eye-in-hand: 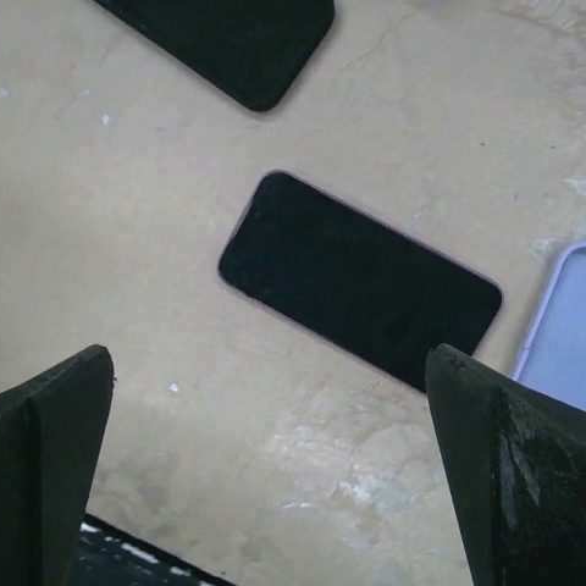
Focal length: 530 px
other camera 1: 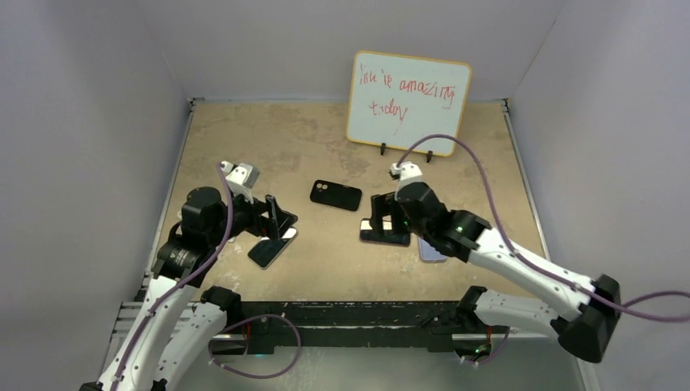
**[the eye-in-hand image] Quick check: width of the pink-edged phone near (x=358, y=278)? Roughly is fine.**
Around 3 inches across.

